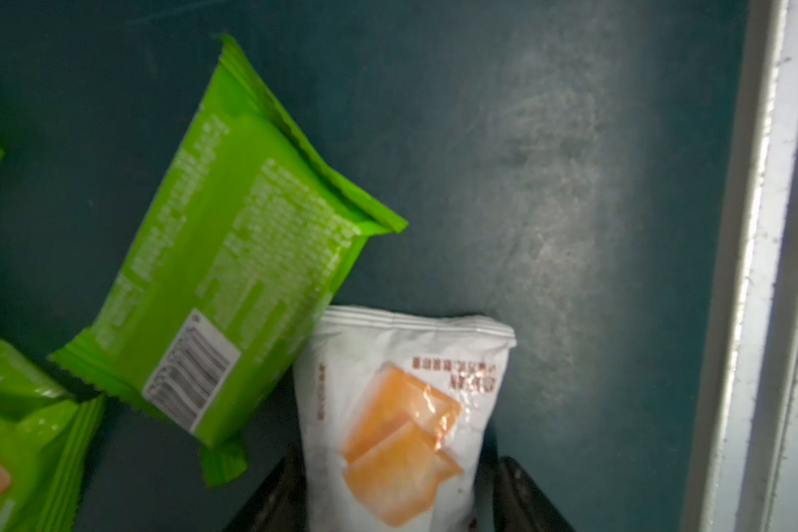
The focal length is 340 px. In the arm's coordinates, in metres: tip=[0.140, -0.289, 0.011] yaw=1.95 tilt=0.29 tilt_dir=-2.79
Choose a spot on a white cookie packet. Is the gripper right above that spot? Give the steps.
White cookie packet: pixel (397, 378)
Spot straight below the gripper: (402, 476)
Gap right in the picture: about -0.001 m
Gap up in the picture: about 0.034 m
Picture right, in the arm's axes = (cos(yaw), sin(yaw)) = (cos(1.95), sin(1.95)) = (-0.370, 0.929)
Picture up, in the arm's axes = (-sin(yaw), cos(yaw)) = (-0.929, -0.370)
Move = gap right * picture right + gap up * picture up = -0.001 * (-0.370, 0.929) + 0.034 * (-0.929, -0.370) = (-0.031, -0.014) m
Target = tip + move = (0.140, -0.289) + (-0.031, -0.014) = (0.109, -0.303) m
Distance to move = sqrt((-0.031)^2 + (-0.014)^2) = 0.034 m
Lined up (within 0.02 m)? 0.034 >= 0.02, so no
